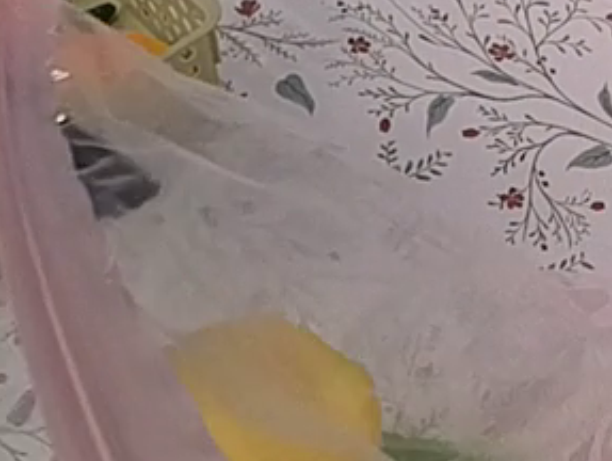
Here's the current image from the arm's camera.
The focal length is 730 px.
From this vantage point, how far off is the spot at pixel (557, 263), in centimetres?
37.9
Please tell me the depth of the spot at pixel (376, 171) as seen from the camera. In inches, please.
16.2
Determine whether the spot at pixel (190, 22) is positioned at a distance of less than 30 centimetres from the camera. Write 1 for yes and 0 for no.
0
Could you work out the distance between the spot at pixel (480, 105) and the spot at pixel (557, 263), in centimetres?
10.8
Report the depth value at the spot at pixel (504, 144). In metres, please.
0.415
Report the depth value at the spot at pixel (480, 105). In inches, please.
16.8
